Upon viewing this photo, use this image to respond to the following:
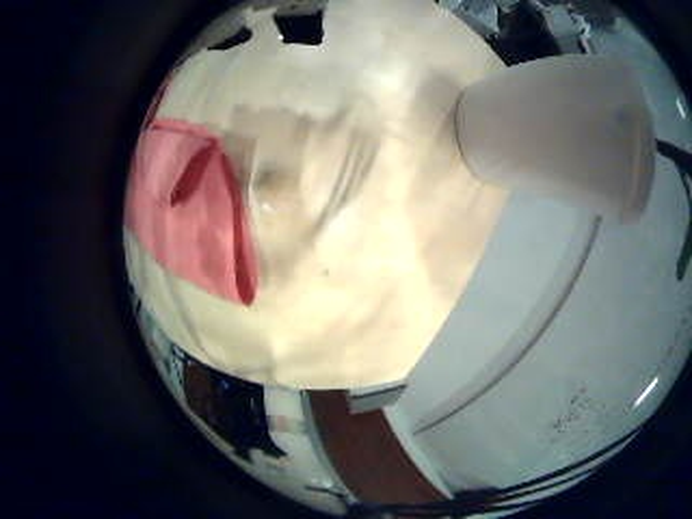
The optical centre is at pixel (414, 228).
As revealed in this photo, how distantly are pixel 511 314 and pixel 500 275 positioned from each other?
179mm

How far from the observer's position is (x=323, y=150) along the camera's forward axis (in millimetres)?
133

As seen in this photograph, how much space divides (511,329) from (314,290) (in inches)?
29.56

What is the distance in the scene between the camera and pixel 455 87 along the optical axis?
6.61 inches

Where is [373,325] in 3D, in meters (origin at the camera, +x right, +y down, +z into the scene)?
(-0.069, 0.159, 0.237)

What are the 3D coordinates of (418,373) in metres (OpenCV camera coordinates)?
(0.023, 0.991, 0.876)

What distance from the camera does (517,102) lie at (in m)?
0.102

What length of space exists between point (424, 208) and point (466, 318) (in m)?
0.764

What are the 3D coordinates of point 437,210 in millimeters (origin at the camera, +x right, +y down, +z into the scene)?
(31, -24, 220)

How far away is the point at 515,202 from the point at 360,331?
2.502ft

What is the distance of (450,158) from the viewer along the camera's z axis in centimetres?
20.2

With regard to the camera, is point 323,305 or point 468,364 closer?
point 323,305

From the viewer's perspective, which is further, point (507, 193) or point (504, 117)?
point (507, 193)

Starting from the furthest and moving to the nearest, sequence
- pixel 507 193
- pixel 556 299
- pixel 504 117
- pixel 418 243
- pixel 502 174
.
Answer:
pixel 556 299, pixel 507 193, pixel 418 243, pixel 502 174, pixel 504 117

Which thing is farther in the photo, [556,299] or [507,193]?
[556,299]

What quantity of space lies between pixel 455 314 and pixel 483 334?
7.41 inches

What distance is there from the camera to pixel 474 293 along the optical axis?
74.2 centimetres

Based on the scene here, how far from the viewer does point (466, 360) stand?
66.9cm

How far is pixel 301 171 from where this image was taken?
13.0 cm

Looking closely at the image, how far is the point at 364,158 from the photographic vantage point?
0.155 m

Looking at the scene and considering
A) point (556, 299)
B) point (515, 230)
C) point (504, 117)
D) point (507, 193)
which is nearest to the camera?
point (504, 117)

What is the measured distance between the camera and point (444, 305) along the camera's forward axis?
0.307 meters

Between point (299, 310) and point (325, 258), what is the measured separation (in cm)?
8.9
